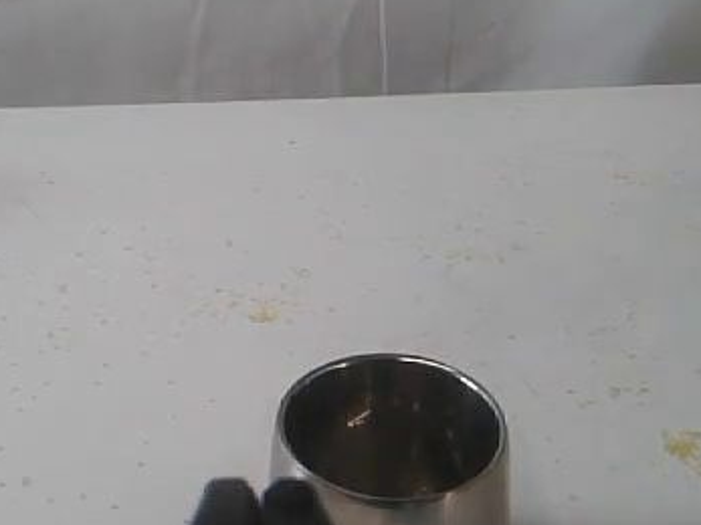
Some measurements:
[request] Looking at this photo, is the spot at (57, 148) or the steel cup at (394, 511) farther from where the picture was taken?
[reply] spot at (57, 148)
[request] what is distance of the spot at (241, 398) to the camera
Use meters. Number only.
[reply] 0.414
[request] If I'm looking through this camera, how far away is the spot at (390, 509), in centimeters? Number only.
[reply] 27.0
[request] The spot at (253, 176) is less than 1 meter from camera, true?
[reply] yes
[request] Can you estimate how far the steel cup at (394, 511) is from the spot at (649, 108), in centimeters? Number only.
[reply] 50.6
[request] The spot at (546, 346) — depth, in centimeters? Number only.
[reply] 45.4
